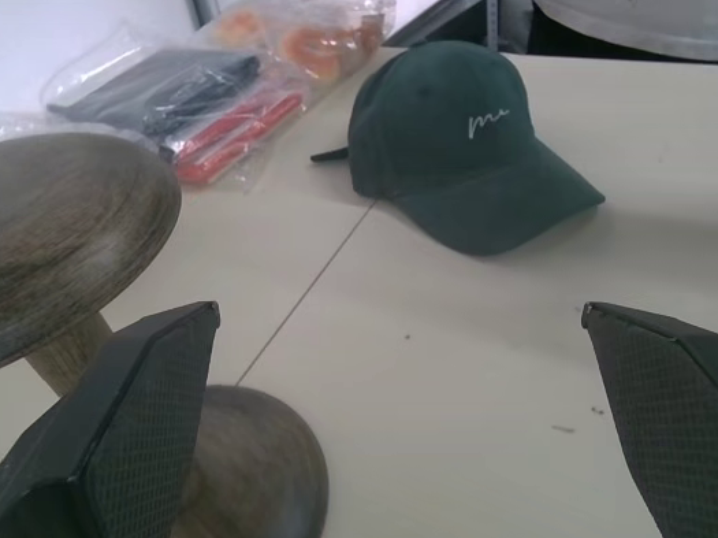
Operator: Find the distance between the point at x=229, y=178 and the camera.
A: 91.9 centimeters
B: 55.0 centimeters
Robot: B
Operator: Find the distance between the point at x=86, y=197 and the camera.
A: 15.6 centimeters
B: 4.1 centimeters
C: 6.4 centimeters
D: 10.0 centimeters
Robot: A
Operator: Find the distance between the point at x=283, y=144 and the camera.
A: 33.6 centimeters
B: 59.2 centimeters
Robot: B
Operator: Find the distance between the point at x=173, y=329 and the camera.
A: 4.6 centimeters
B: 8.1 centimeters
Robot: B
